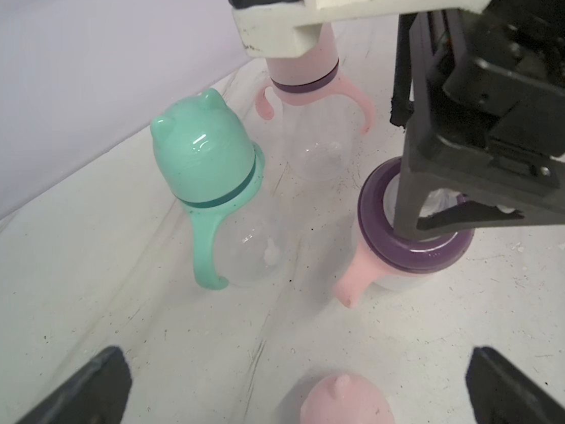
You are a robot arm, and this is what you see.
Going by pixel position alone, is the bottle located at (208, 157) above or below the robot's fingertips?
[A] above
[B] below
A
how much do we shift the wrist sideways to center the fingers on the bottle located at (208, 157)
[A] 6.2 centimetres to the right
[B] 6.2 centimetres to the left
B
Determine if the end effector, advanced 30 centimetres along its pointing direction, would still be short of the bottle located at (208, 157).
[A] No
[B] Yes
A
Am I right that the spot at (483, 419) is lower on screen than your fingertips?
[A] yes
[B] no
A
